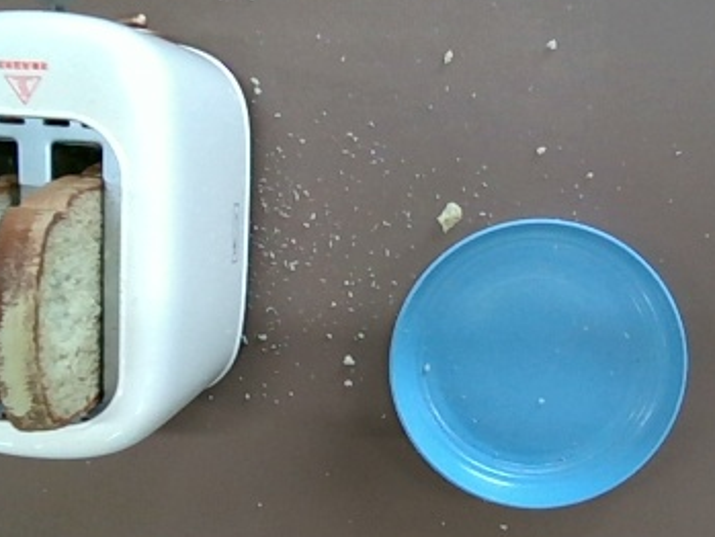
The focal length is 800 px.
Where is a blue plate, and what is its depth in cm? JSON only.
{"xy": [537, 355], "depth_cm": 54.3}
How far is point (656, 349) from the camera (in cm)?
53.3
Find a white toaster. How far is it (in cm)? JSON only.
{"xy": [31, 95], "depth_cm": 36.9}
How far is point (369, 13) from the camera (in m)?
0.52
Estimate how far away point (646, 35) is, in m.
0.52
